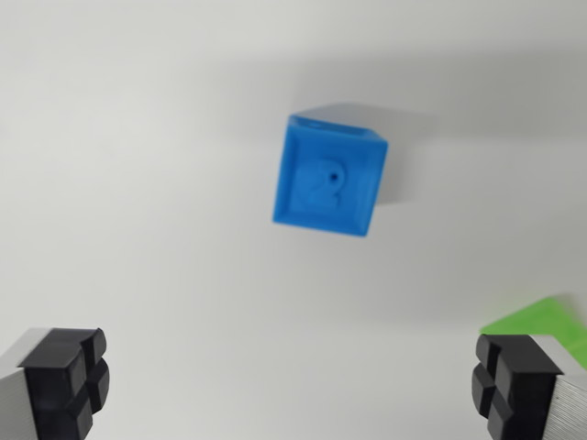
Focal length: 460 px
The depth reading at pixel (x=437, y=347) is 333mm.
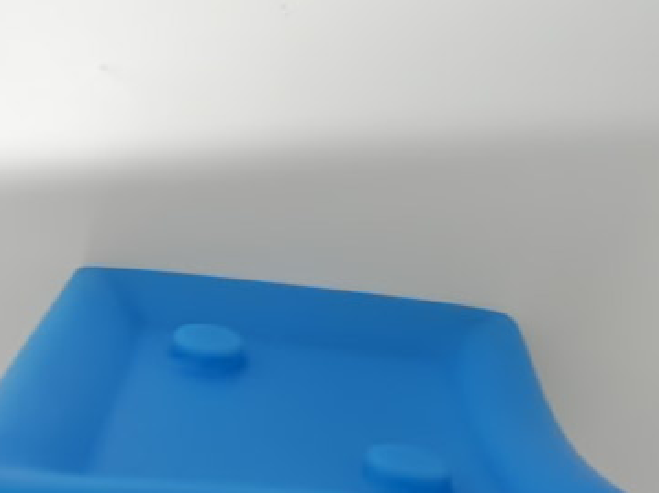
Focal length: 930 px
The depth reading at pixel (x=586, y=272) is 113mm.
